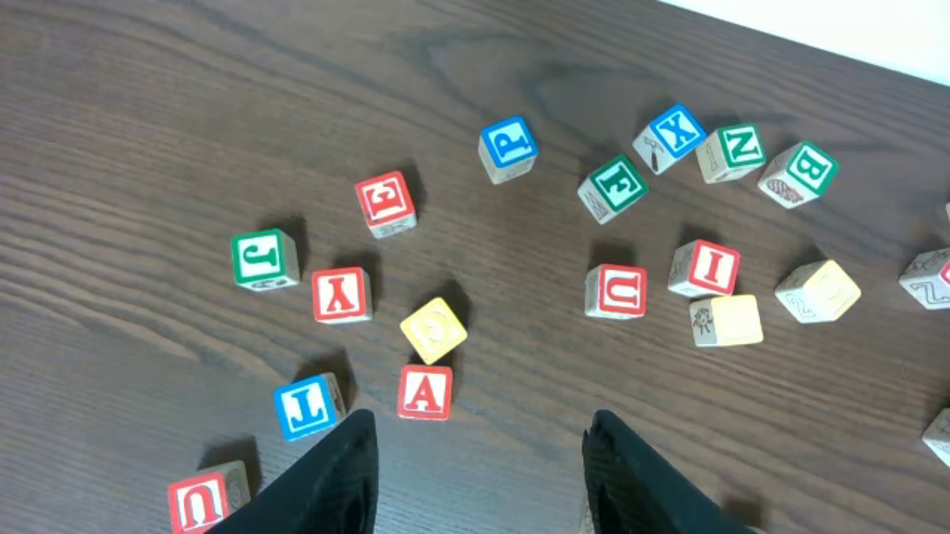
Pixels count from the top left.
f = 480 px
Q1. With x increasing to the right across the image, is the x-coordinate of the yellow cube near column 434, row 331 less than that of the blue-lettered cube near column 671, row 138?
A1. yes

Q2. If the yellow cube near column 434, row 331 tows the blue-lettered cube near column 671, row 138 behind it, which way is the pair heading in the image, right or left?
A2. left

